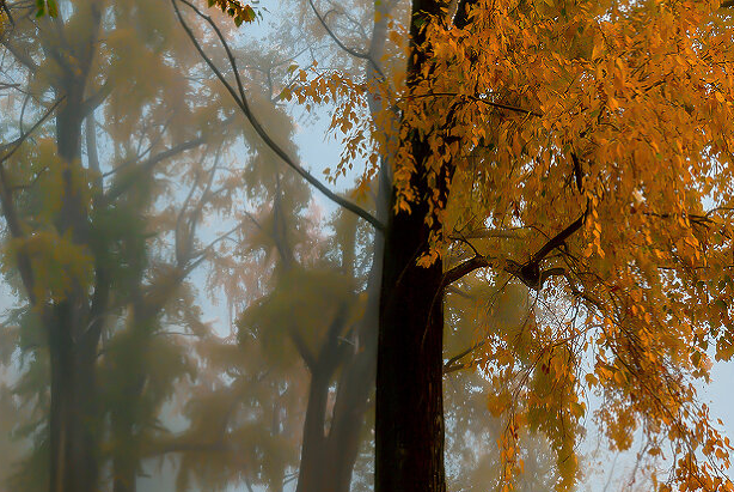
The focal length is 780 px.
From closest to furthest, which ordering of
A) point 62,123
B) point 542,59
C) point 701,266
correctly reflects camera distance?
point 542,59, point 701,266, point 62,123

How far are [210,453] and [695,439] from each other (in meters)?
8.10

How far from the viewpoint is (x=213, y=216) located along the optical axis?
1180 centimetres

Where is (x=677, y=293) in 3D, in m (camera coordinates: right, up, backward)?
(2.23, -0.36, -5.95)

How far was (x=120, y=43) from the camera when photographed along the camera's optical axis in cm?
1069

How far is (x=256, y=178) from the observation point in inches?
458

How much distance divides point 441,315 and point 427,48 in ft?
6.45

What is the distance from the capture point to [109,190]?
11.1 m

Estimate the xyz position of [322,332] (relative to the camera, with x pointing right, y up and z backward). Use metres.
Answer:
(-0.64, -1.21, -10.83)

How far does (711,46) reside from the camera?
4.35 meters

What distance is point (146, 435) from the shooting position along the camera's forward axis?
11.0 m

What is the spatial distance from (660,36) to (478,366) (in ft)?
8.81

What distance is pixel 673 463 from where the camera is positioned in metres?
4.61

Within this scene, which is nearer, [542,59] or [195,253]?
[542,59]

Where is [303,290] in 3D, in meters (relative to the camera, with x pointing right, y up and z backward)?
(-0.90, -0.62, -10.80)

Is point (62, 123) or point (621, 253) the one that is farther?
point (62, 123)

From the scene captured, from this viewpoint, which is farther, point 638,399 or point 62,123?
point 62,123

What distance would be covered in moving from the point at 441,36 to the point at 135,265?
24.3ft

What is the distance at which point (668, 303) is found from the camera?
18.5 feet

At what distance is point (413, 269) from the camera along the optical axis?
232 inches

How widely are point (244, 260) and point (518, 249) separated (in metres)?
6.41

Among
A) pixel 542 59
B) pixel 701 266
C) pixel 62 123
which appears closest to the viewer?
pixel 542 59

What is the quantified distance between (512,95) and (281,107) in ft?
24.9
